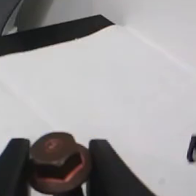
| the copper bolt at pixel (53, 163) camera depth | 99 mm |
